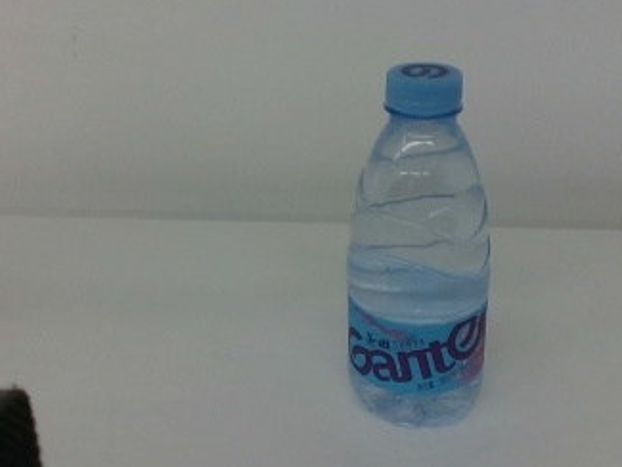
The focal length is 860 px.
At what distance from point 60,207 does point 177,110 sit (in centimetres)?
12.8

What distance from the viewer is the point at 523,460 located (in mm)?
381

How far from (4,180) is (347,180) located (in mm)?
266

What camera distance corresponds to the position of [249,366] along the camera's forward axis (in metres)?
0.448

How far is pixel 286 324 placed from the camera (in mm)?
485

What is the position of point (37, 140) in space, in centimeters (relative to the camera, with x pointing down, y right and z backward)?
(-7.0, -20.7, -65.7)

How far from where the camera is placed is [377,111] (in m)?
0.624

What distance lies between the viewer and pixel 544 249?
0.561 meters

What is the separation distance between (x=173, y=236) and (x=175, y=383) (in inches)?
6.88

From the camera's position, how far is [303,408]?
0.416 metres

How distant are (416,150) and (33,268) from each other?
1.002 ft

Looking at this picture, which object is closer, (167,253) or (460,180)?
(460,180)

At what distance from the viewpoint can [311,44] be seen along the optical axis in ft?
1.990

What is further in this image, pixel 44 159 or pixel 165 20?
pixel 44 159

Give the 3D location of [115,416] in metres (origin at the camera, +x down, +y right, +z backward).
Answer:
(0.087, -0.093, -0.414)

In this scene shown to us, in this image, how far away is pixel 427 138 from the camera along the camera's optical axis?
1.113ft

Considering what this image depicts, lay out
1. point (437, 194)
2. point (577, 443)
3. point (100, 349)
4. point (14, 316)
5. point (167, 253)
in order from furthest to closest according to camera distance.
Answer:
1. point (167, 253)
2. point (14, 316)
3. point (100, 349)
4. point (577, 443)
5. point (437, 194)
